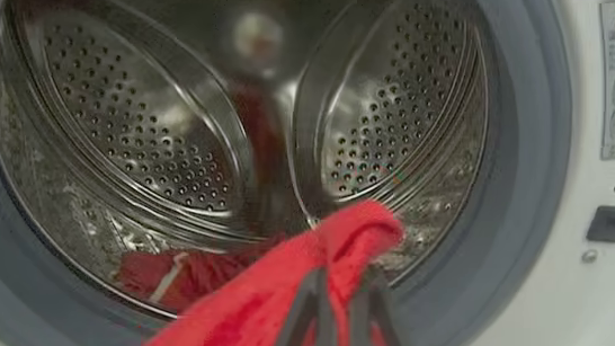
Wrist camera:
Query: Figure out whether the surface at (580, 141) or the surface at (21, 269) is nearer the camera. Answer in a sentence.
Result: The closer one is the surface at (580, 141).
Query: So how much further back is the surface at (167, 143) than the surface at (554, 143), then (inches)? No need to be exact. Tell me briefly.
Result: Something like 17 inches.
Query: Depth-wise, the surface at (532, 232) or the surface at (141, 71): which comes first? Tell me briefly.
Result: The surface at (532, 232), it seems.
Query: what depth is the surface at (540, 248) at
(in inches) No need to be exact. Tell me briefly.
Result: 12 inches or so.
